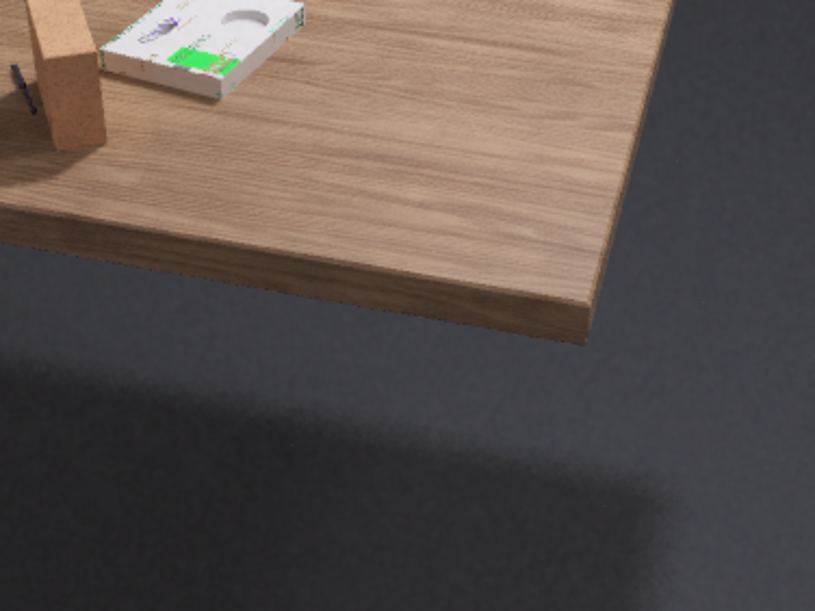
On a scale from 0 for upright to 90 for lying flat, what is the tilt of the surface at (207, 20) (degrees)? 90
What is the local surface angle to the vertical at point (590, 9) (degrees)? 90
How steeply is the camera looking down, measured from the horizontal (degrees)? 39
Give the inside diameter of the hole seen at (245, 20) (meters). 0.032
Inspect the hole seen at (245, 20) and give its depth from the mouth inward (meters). 0.007
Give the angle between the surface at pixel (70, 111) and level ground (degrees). 90
